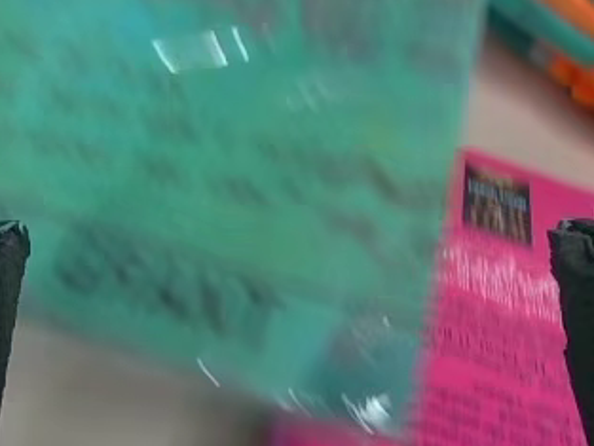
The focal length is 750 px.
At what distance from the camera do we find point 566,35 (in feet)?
1.33

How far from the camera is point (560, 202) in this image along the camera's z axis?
1.196 ft

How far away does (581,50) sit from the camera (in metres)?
0.41

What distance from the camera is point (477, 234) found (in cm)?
32.8

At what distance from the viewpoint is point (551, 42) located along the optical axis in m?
0.41

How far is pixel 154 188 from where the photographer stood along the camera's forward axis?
0.18 m

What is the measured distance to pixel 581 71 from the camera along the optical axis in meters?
0.41
